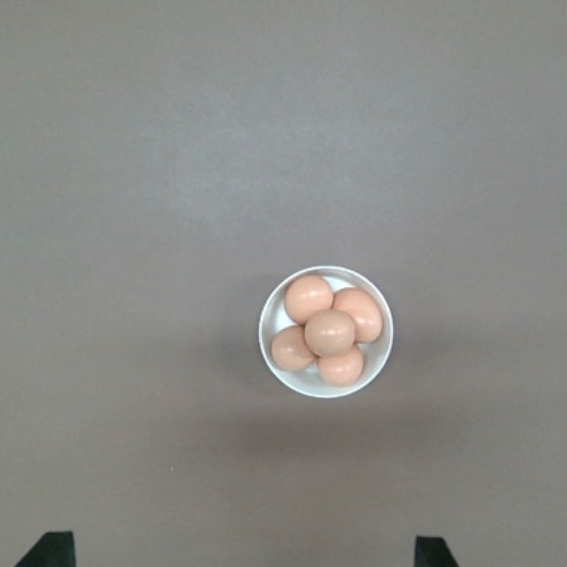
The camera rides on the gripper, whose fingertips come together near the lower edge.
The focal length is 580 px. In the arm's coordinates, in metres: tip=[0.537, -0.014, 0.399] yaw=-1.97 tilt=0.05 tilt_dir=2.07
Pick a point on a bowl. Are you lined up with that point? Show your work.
Bowl: at (296, 378)
Where the gripper would land: (283, 344)
Error right in the image ~ 0.011 m
Error up in the image ~ -0.034 m
Image right, in the arm's axes = (cos(yaw), sin(yaw)) = (cos(-1.97), sin(-1.97)) = (-0.389, -0.921)
Image up, in the arm's axes = (-sin(yaw), cos(yaw)) = (0.921, -0.389)
Move = error right * image right + error up * image up = 0.011 * (-0.389, -0.921) + (-0.034) * (0.921, -0.389) = (-0.036, 0.003) m
Target = tip + move = (0.537, -0.014) + (-0.036, 0.003) = (0.501, -0.011) m
Distance to move = sqrt((-0.036)**2 + 0.003**2) = 0.036 m
Lined up (within 0.02 m)? 0.036 >= 0.02, so no
